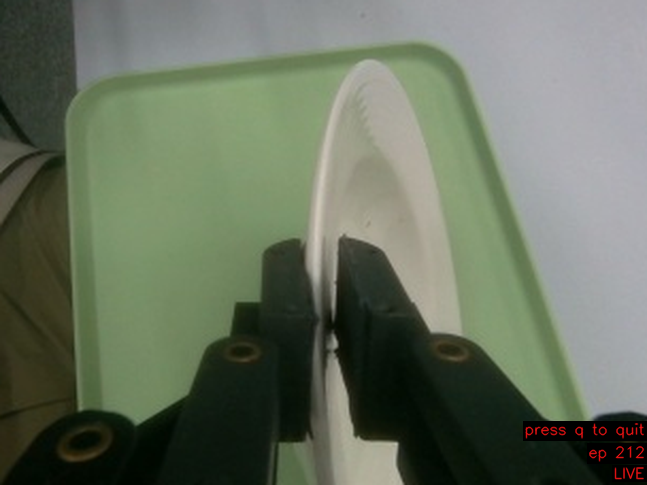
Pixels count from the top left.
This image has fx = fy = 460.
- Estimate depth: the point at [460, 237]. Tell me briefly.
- 299 mm, roughly.
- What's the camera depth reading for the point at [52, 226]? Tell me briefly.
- Approximately 318 mm.
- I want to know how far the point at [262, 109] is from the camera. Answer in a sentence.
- The depth is 307 mm.
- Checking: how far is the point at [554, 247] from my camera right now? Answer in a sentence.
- Its depth is about 308 mm.
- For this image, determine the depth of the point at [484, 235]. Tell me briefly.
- About 301 mm from the camera.
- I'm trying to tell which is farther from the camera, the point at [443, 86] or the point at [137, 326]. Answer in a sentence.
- It's the point at [443, 86].
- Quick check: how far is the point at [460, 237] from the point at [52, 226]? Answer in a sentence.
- That's roughly 283 mm.
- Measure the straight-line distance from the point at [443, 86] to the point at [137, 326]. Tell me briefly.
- Around 259 mm, point to point.
